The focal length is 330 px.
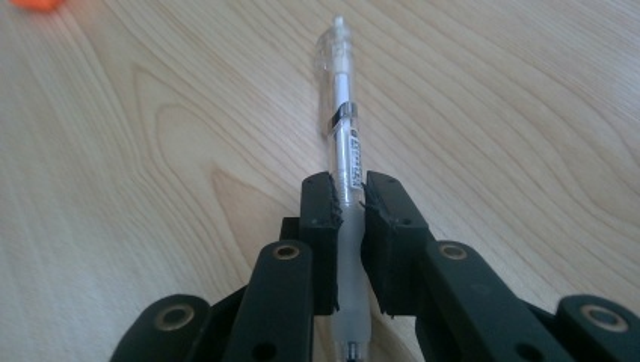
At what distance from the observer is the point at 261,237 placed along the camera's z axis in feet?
0.378

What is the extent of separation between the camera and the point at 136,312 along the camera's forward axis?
0.349 ft

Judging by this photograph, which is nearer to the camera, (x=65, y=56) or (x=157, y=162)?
(x=157, y=162)

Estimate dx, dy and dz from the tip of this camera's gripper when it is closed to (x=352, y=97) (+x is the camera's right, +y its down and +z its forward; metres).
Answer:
(0.004, -0.040, 0.020)

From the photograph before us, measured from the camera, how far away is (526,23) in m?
0.153

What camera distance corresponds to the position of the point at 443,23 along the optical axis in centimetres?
15.5

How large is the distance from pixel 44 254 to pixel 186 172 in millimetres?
56

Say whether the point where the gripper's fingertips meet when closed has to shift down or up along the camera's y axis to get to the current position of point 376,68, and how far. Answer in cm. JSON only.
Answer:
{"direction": "up", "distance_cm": 5.6}

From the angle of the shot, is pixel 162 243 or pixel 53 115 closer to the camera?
pixel 162 243

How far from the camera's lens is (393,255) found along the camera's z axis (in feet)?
0.233

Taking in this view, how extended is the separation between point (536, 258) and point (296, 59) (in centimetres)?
12.3

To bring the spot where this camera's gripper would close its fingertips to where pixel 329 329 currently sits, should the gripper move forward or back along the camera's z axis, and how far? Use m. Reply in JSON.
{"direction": "back", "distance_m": 0.029}

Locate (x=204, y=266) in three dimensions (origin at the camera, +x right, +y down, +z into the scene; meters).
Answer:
(-0.039, 0.029, 0.112)

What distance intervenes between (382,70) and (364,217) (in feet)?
0.274

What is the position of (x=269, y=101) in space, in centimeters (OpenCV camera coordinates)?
(-2.1, -3.4, 14.0)

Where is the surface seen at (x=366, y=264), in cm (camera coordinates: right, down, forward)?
(1.2, 2.2, 8.5)

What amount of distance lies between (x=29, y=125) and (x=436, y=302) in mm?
173

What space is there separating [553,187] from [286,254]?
0.105 meters

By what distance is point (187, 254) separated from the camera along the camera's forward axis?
4.48 inches

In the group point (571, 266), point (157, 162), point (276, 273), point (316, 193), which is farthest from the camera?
point (157, 162)

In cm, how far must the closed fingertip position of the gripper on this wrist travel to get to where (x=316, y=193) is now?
2.9

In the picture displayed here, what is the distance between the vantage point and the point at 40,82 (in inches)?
5.95

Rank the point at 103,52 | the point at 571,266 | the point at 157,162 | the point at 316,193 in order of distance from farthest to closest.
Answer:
the point at 103,52
the point at 157,162
the point at 571,266
the point at 316,193

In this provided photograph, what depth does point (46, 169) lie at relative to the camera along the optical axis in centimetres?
13.1

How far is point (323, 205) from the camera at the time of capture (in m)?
0.079

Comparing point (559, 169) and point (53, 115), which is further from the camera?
point (53, 115)

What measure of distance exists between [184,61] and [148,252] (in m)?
0.090
